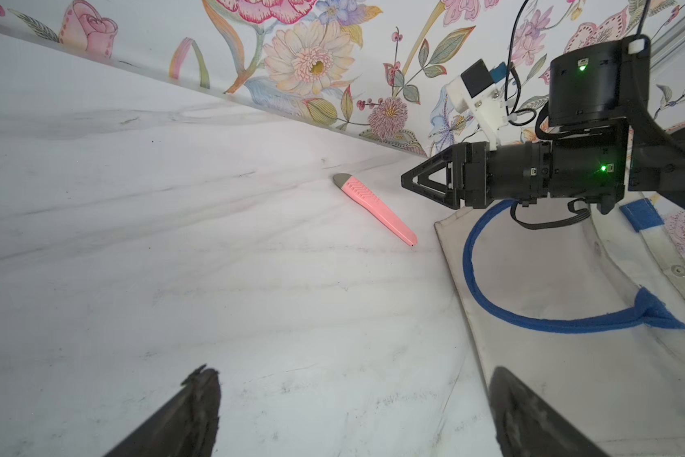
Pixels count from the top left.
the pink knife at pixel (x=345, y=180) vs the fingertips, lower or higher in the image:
higher
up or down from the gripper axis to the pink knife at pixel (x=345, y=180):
down
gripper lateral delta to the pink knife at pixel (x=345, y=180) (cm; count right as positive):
-1.7
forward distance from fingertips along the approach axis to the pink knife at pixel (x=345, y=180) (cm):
33.1
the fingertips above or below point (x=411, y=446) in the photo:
above
